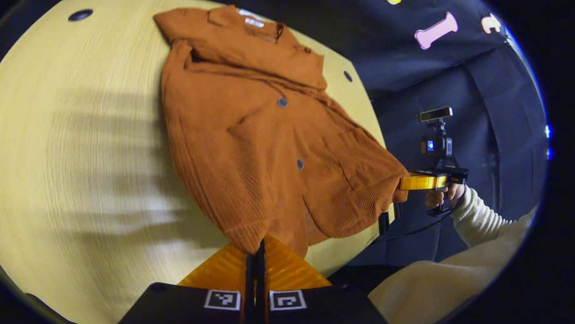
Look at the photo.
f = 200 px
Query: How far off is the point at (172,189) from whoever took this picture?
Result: Somewhere near 18.3 centimetres.
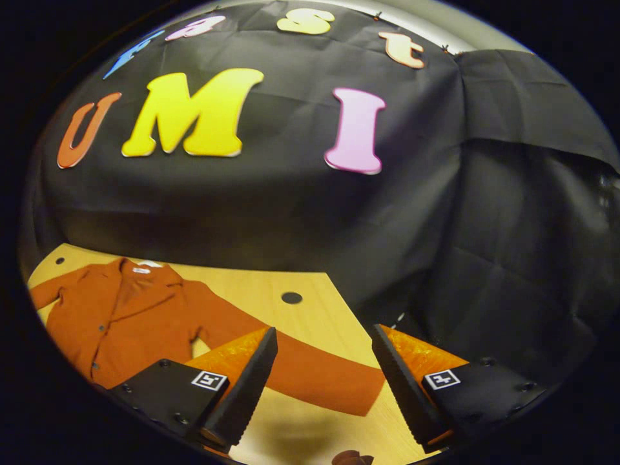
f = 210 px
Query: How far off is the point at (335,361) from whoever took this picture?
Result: Somewhere near 28.3 centimetres.
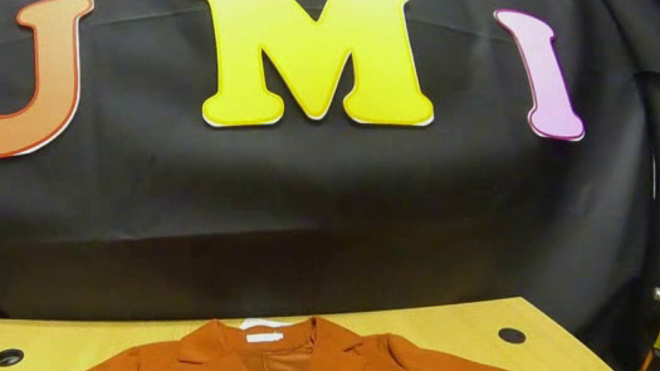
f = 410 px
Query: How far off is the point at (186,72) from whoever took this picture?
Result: Somewhere near 53.4 centimetres.
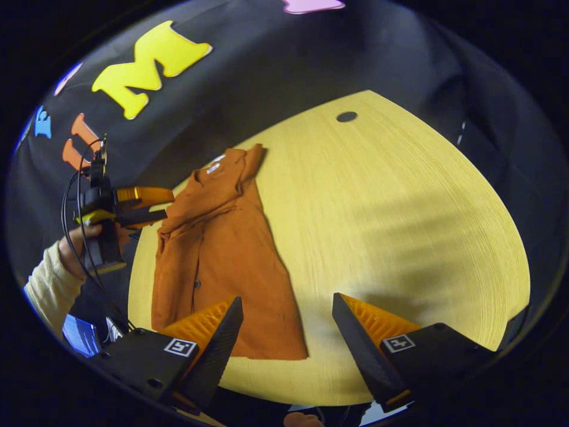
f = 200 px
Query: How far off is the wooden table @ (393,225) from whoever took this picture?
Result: Somewhere near 21.3 centimetres.
